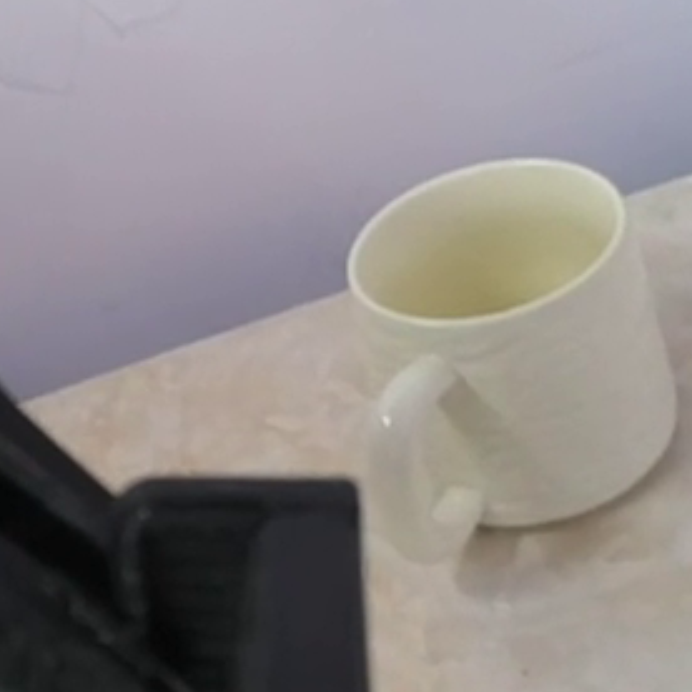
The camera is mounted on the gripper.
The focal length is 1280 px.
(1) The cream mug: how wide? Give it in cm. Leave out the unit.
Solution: 9.4
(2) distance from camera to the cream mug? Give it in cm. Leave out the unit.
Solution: 37.2
